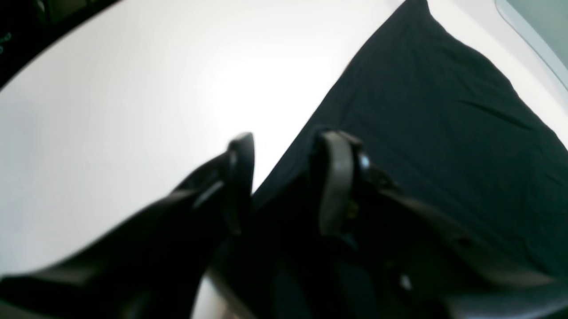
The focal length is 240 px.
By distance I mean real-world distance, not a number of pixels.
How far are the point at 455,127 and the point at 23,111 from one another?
414 millimetres

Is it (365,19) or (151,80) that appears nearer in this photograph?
(151,80)

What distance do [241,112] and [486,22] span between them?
42.3cm

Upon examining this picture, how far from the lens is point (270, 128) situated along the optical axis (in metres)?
0.22

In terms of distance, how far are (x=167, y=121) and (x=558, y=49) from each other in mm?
589

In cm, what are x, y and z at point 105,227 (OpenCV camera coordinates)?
(-13.0, 4.7, 17.0)

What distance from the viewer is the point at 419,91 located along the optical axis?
29.3 centimetres

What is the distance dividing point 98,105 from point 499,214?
408 millimetres

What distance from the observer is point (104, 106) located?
0.627 ft

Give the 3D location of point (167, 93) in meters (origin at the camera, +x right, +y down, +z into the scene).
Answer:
(-0.104, -0.059, 0.206)

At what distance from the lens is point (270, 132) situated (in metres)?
0.22

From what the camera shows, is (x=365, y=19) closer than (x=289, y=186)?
No

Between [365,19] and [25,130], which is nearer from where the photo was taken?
[25,130]

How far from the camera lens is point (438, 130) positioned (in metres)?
0.28

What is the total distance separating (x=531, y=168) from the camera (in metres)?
0.29

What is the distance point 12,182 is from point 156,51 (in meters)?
0.14

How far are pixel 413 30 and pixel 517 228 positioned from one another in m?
0.27

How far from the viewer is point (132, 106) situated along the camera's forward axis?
0.20 m

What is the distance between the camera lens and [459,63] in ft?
1.07

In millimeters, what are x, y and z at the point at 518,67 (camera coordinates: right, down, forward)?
(345, -142, 356)

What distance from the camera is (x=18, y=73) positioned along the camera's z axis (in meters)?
0.18
